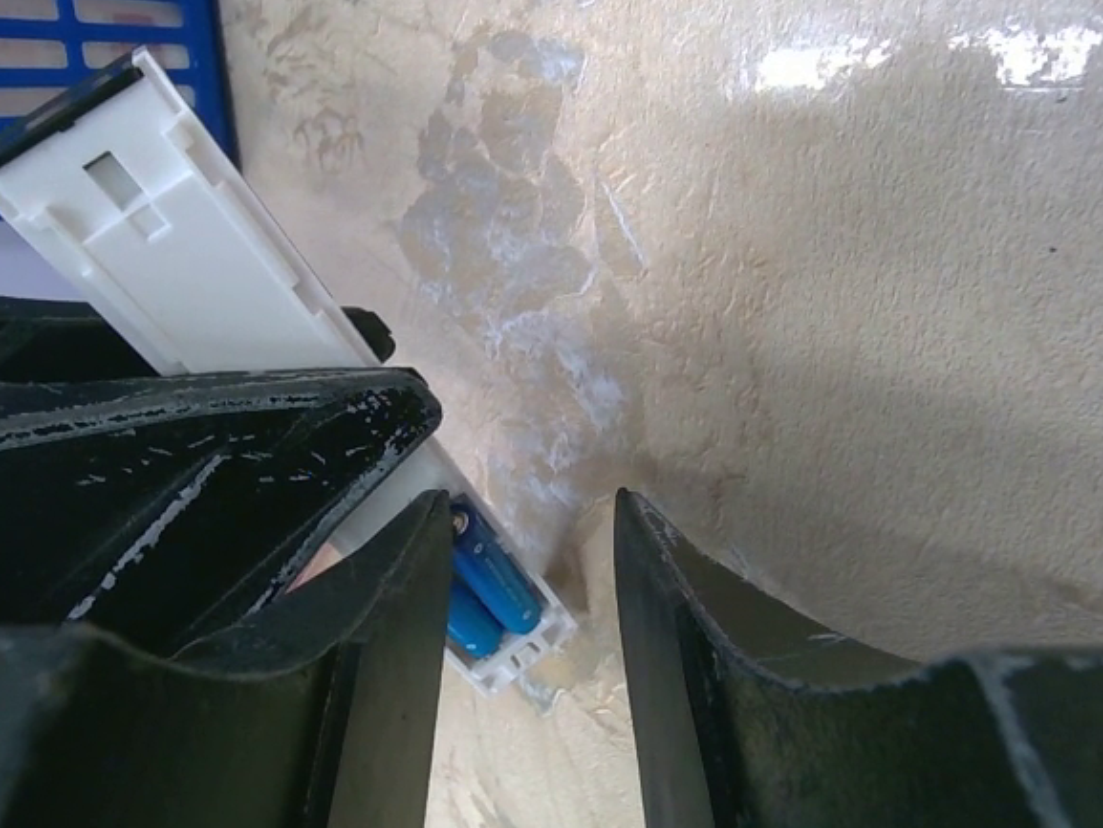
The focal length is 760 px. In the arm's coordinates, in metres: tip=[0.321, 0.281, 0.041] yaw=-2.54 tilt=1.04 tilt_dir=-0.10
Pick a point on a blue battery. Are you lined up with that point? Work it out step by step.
Blue battery: at (484, 566)
Going straight down, the gripper lands at: (638, 475)
Offset right in the image ≈ -0.013 m
Offset up in the image ≈ -0.017 m
Image right, in the arm's axes = (cos(yaw), sin(yaw)) = (cos(-2.54), sin(-2.54)) = (-0.824, -0.566)
Image up, in the arm's axes = (-sin(yaw), cos(yaw)) = (0.566, -0.824)
Move = offset right × image right + offset up × image up = -0.013 × (-0.824, -0.566) + (-0.017) × (0.566, -0.824) = (0.001, 0.021) m
Goal = tip + move = (0.321, 0.281) + (0.001, 0.021) = (0.322, 0.302) m
Length of the move = √(0.001² + 0.021²) = 0.021 m
Lined up (within 0.02 m)? 0.021 ≥ 0.02, so no
